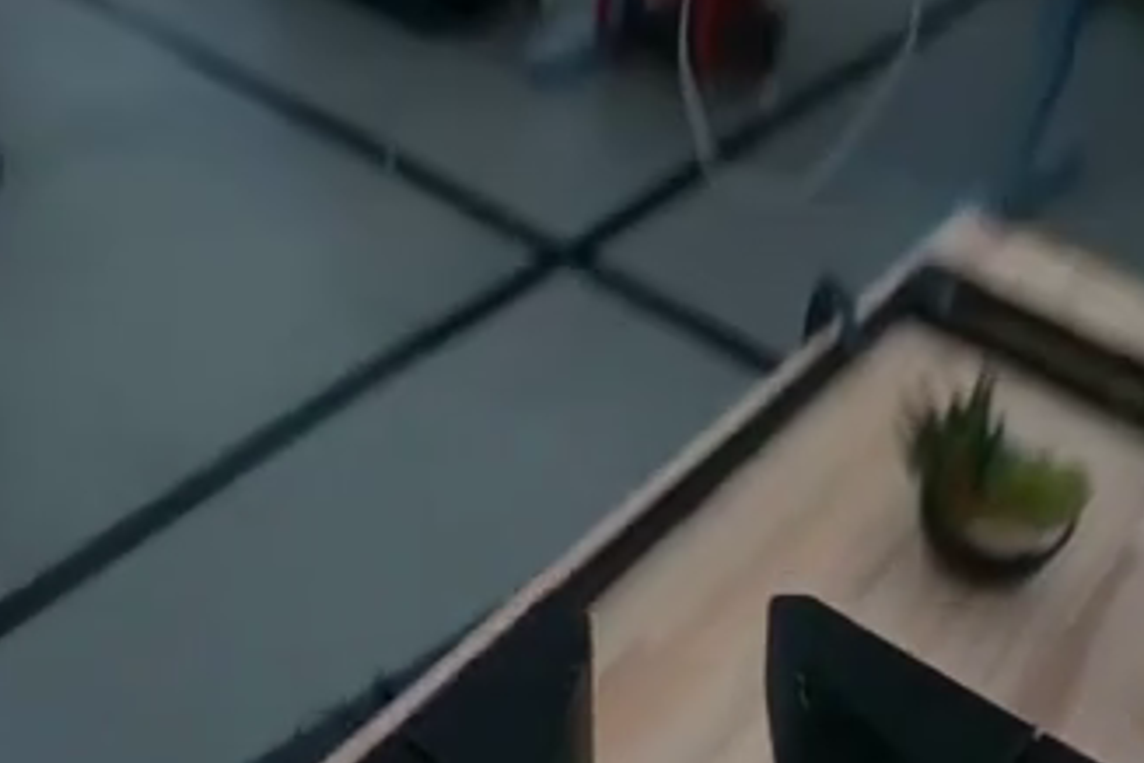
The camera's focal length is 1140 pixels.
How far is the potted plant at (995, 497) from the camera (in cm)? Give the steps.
True size ≈ 12.9 cm
Opposite edges: (911, 410), (1052, 557)
Size in the image = √((1052 - 911)² + (557 - 410)²) = 204 px
Depth = focal length · true size / size in the image = 1140 · 12.9 / 204 = 72.1 cm
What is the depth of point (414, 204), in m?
2.654
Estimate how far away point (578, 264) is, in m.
2.506
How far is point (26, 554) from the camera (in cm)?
186.1
